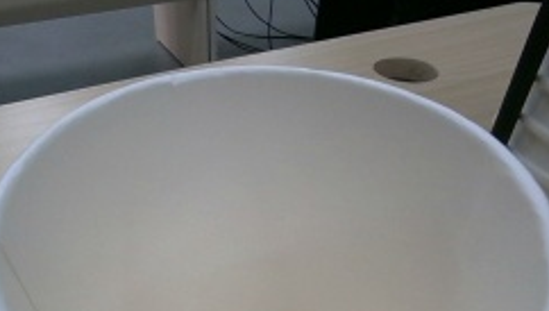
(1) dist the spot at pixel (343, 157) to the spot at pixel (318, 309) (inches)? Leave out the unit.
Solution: 1.8
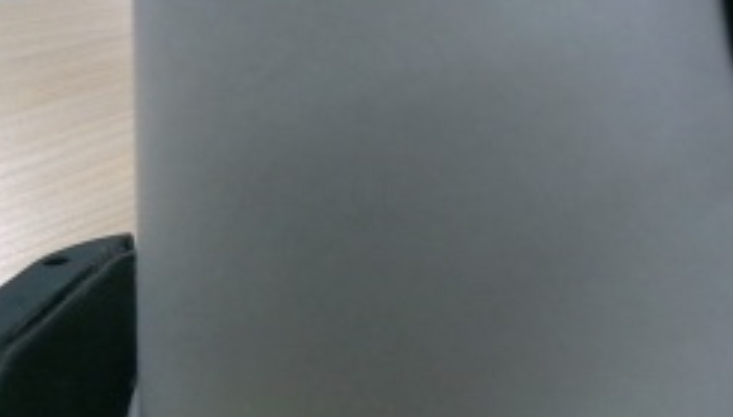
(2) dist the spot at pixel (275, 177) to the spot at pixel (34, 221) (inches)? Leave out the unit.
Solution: 9.0
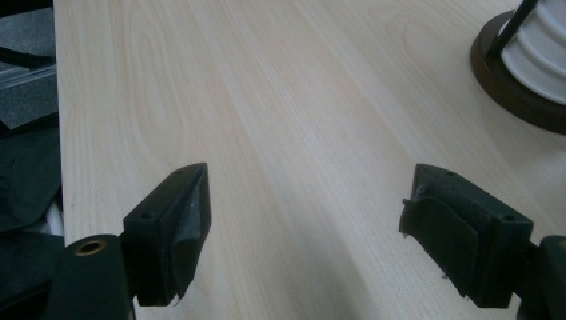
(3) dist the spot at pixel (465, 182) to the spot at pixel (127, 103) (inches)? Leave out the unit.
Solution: 7.7
